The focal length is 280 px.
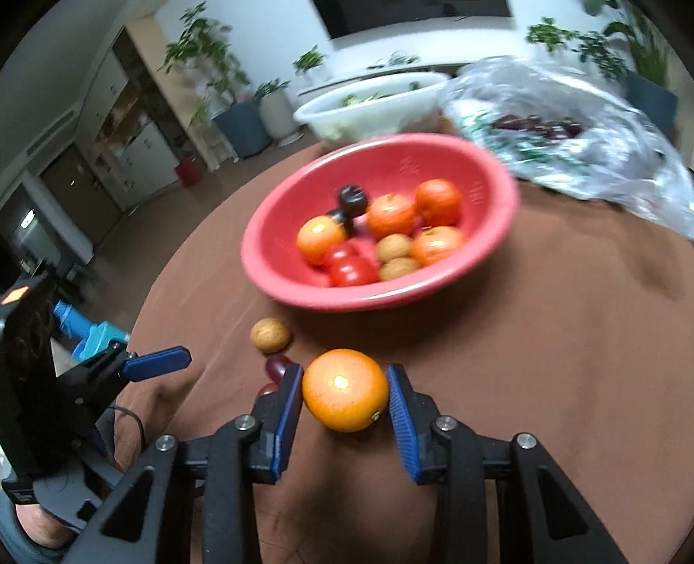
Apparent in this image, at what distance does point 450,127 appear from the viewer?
345mm

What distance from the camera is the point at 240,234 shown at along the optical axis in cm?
32.5

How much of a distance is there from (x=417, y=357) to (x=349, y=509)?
9.4 cm

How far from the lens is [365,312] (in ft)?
0.605

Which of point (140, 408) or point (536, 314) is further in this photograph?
point (140, 408)

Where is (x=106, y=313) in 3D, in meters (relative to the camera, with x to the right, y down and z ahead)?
(-1.959, 0.212, 1.606)

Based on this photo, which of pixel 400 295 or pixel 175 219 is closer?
pixel 400 295

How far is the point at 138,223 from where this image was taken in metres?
2.779

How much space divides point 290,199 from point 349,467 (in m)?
0.211

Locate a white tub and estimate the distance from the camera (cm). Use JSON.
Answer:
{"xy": [366, 109], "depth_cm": 27.0}

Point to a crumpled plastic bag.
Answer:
(568,138)

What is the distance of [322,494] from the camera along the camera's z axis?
11.4 cm

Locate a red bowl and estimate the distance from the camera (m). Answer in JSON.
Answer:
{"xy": [271, 273], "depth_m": 0.155}

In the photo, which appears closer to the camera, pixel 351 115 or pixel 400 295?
pixel 400 295

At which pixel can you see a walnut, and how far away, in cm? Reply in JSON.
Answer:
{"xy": [270, 335], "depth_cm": 17.5}

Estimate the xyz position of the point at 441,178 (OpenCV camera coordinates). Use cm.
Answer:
(8.1, -9.0, 21.6)

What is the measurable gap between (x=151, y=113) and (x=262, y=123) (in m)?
1.589

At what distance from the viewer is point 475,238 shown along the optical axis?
12.2 cm

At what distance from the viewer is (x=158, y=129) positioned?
2308 millimetres

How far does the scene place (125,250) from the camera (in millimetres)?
2353

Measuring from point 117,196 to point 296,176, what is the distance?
5.523m
